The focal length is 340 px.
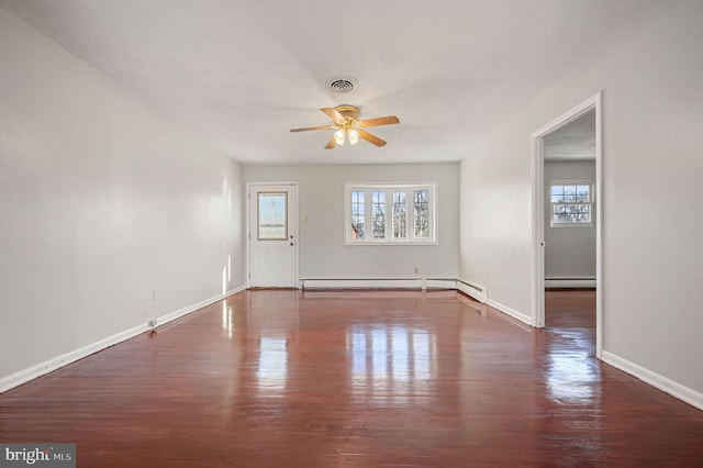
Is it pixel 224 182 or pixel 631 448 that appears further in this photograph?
pixel 224 182

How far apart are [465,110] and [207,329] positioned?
384cm

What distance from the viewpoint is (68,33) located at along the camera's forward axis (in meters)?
2.42

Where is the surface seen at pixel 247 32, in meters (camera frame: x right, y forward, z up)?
(-0.74, 2.40, 1.43)

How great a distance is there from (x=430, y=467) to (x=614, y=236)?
2.27 m

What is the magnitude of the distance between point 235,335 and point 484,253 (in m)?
3.81

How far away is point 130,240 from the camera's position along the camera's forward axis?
3.39 meters

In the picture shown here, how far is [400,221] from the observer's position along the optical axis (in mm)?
6902

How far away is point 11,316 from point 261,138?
11.3 feet

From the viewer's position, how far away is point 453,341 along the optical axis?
3.24 m

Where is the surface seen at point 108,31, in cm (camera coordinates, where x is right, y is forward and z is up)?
(-172, 239, 144)

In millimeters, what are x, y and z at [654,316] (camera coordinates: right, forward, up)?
(2003, 2230, -549)

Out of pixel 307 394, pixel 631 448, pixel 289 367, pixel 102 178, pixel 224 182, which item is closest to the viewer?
pixel 631 448

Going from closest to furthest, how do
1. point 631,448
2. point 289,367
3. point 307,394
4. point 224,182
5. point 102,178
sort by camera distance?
point 631,448 → point 307,394 → point 289,367 → point 102,178 → point 224,182

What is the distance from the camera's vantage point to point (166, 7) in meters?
2.14

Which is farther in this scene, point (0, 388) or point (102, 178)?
point (102, 178)

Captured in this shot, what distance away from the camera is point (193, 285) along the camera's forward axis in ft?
15.4

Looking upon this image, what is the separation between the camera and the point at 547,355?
2828mm

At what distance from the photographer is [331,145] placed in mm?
4234

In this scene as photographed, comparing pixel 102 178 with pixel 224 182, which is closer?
pixel 102 178

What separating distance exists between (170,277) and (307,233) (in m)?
3.01

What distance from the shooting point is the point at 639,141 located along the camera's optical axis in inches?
92.8

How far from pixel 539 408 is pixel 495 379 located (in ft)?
1.35
